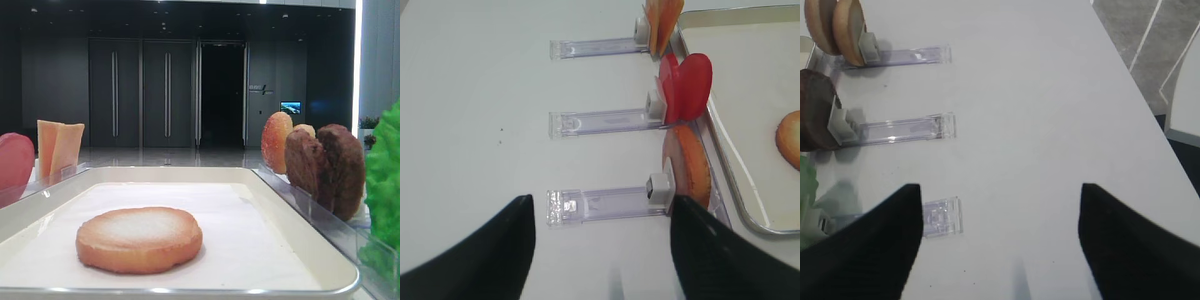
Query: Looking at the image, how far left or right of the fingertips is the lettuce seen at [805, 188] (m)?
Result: left by 0.183 m
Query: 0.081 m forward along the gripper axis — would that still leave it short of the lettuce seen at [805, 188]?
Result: yes
